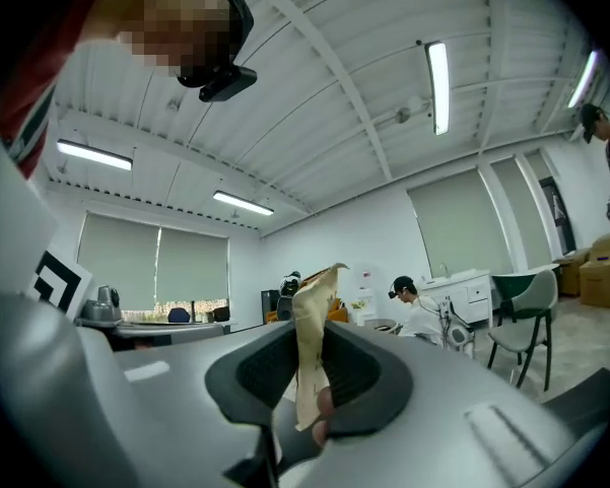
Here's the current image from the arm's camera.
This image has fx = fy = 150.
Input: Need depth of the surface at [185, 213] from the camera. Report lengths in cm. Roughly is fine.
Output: approximately 286 cm
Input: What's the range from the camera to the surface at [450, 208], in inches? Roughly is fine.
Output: approximately 75 in
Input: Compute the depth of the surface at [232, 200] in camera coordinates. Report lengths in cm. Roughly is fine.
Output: approximately 218 cm
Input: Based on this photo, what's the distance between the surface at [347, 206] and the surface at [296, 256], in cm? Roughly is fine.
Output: approximately 161 cm
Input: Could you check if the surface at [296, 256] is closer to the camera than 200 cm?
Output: no
